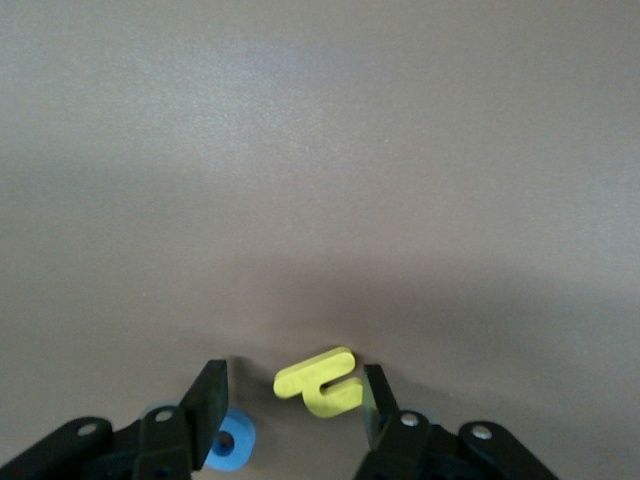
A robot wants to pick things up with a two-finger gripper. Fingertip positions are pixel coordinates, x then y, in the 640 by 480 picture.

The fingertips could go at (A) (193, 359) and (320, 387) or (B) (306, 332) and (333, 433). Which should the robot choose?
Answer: B

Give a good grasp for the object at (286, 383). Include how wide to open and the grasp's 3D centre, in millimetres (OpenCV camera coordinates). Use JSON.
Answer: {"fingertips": [[222, 369], [416, 390]], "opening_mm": 81, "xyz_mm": [-2, 58, 160]}

